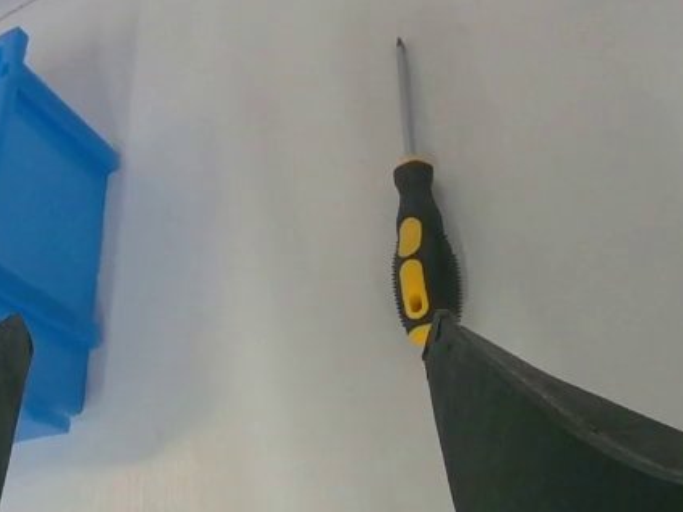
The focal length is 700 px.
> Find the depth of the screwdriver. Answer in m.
I'd say 0.334 meters.
